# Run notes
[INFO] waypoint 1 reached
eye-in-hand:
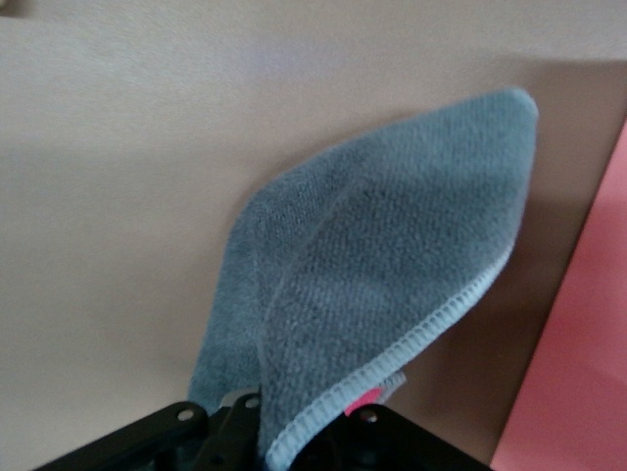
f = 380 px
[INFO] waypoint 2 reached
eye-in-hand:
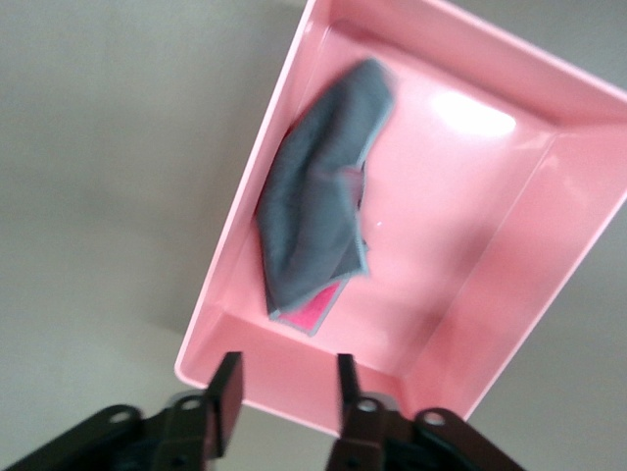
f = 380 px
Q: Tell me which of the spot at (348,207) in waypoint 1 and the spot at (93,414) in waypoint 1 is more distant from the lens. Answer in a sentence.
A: Comparing the spot at (93,414) in waypoint 1 and the spot at (348,207) in waypoint 1, the more distant object is the spot at (93,414) in waypoint 1.
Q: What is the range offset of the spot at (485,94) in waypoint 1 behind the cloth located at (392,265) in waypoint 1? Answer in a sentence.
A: The depth of the spot at (485,94) in waypoint 1 exceeds that of the cloth located at (392,265) in waypoint 1 by 43 mm.
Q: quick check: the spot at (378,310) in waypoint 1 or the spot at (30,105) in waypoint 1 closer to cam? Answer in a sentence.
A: Comparing how far the spot at (378,310) in waypoint 1 and the spot at (30,105) in waypoint 1 are from the camera, the nearer is the spot at (378,310) in waypoint 1.
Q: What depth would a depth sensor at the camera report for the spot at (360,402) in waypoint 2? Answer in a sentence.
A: The camera is separated from the spot at (360,402) in waypoint 2 by 118 mm.
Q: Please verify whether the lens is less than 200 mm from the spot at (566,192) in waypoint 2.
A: no
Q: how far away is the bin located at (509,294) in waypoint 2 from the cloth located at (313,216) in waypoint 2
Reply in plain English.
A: Straight-line distance, the cloth located at (313,216) in waypoint 2 to the bin located at (509,294) in waypoint 2: 177 mm.
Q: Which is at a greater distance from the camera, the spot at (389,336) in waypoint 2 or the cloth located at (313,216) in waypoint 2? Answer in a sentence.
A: Of the spot at (389,336) in waypoint 2 and the cloth located at (313,216) in waypoint 2, the one sitting further away is the spot at (389,336) in waypoint 2.
